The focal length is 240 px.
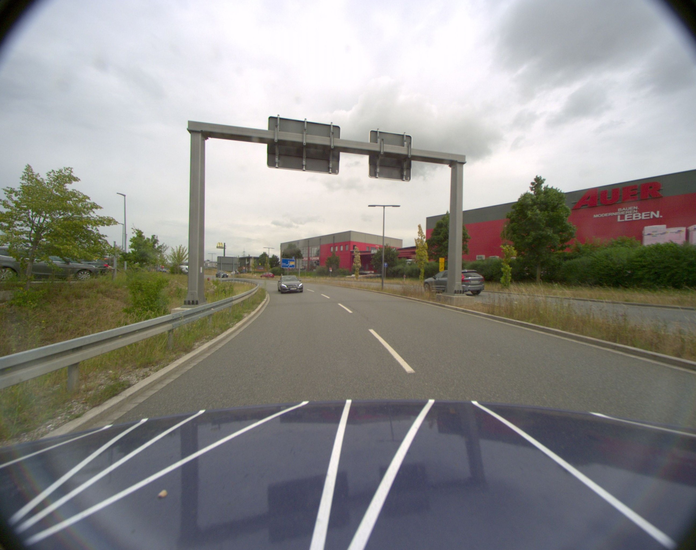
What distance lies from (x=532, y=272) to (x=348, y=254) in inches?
1739

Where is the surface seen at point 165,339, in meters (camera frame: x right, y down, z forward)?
(-3.66, 1.23, 4.86)

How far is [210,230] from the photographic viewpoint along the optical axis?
9.98 m

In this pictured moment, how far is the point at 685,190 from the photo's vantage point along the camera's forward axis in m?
24.7

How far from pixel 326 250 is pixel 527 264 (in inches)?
2099

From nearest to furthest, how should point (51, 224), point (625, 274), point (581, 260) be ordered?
point (51, 224) < point (625, 274) < point (581, 260)

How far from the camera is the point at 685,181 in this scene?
81.0 feet

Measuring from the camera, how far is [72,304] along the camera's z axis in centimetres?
985

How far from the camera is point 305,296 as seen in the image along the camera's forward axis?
1783cm

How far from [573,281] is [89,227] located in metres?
29.5

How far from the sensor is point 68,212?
8847mm

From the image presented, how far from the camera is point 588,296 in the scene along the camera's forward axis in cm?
1203

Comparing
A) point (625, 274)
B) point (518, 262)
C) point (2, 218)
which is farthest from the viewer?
point (518, 262)

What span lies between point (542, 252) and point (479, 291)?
12.8 meters

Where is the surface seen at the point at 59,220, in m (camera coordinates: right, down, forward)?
(-10.61, -2.10, 8.94)

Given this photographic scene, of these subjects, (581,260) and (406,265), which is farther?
(406,265)

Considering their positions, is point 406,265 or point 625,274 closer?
point 625,274

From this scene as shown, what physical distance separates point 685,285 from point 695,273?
3.41 ft

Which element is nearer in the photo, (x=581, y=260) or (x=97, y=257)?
(x=97, y=257)

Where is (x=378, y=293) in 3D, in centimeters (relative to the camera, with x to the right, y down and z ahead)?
(210, 111, 1745)

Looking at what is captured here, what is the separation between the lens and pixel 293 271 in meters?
79.6

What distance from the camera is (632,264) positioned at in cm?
1588

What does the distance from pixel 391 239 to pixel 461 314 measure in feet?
219
